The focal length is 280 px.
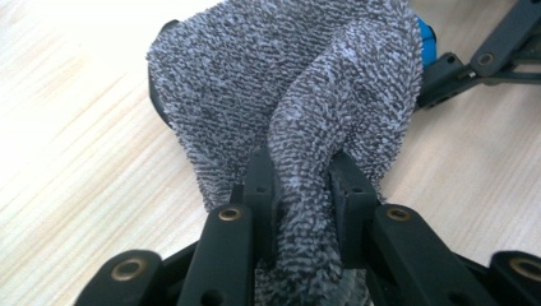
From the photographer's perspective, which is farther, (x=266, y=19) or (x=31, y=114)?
(x=31, y=114)

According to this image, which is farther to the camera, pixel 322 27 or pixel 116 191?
pixel 116 191

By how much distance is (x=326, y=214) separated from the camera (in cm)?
7.2

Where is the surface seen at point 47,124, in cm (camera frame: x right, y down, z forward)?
(-14.5, -1.9, 17.8)

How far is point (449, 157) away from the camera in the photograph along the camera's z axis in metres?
0.142

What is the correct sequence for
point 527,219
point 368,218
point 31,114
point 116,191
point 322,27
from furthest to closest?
1. point 31,114
2. point 116,191
3. point 527,219
4. point 322,27
5. point 368,218

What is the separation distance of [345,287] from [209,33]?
91 millimetres

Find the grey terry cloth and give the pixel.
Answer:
(287,82)

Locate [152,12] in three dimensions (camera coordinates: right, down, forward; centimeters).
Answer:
(-8.7, -10.4, 20.2)

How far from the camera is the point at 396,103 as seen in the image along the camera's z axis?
9.0 cm

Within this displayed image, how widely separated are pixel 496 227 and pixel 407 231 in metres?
0.102

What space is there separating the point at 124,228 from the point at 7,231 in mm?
71

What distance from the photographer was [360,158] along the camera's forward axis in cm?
9.1

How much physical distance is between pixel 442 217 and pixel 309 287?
0.325ft

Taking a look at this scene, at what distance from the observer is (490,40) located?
11.0 centimetres

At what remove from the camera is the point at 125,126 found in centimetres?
17.1

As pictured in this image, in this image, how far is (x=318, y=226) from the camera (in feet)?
0.227

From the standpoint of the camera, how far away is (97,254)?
0.476ft
